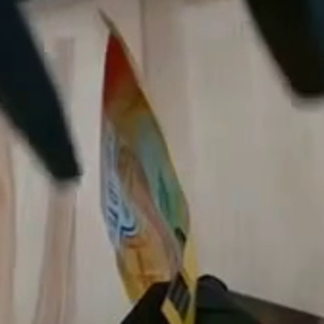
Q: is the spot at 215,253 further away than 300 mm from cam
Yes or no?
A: yes
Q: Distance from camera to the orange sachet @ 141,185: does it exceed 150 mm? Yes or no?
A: no
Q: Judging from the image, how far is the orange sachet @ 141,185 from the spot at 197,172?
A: Close to 320 mm.
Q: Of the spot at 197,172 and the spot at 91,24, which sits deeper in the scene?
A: That's the spot at 91,24.
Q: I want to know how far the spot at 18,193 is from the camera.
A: 448 mm.
